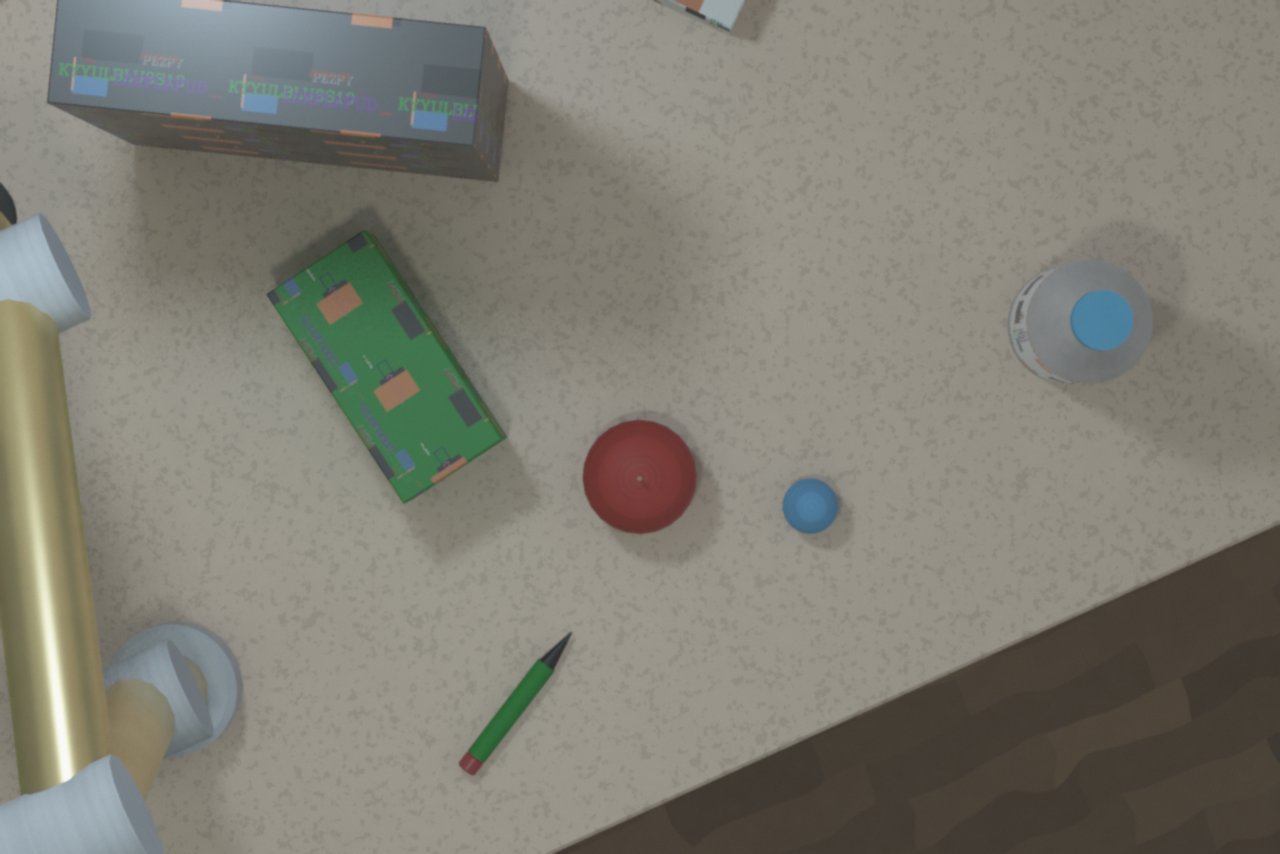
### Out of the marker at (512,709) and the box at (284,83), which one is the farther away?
The marker

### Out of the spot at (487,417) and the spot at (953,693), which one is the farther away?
The spot at (953,693)

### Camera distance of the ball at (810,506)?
6.3 feet

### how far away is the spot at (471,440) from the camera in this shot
6.1 feet

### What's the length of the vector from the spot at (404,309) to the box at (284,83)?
0.8 feet

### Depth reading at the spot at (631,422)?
6.3 feet

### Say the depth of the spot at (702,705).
6.4 feet

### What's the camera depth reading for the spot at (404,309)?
6.1 feet

